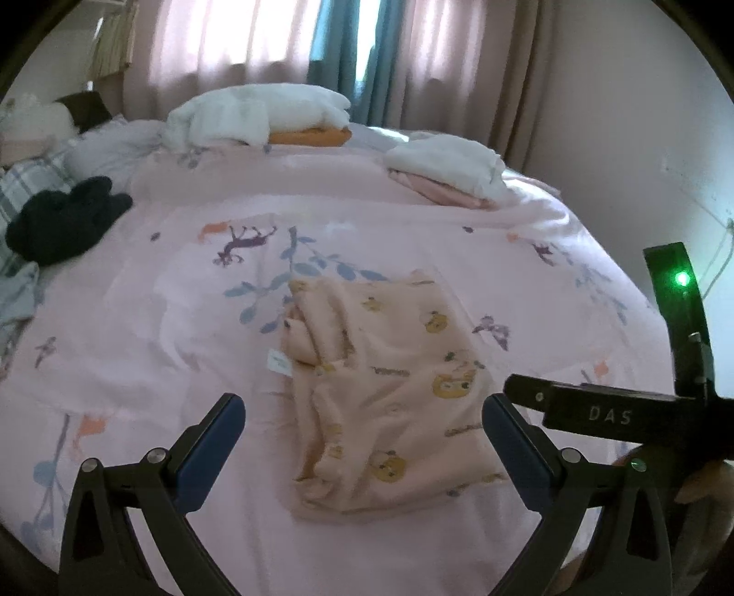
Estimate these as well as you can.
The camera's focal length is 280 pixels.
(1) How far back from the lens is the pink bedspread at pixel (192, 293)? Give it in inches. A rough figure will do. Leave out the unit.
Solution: 11
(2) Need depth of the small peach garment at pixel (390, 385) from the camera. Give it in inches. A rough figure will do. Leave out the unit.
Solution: 8
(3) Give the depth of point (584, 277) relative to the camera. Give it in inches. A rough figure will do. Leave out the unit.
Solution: 17
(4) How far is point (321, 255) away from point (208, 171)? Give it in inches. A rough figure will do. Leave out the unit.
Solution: 16
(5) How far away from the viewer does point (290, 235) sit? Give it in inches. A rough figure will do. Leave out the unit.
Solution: 15
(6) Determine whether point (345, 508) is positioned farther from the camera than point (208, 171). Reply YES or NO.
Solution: NO
